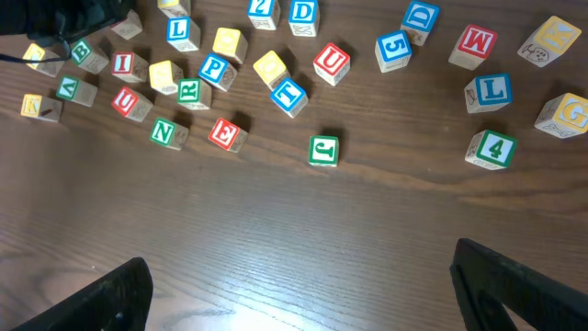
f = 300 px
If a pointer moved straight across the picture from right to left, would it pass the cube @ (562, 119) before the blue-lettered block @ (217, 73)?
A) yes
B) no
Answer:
A
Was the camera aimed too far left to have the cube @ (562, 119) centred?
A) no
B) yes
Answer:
B
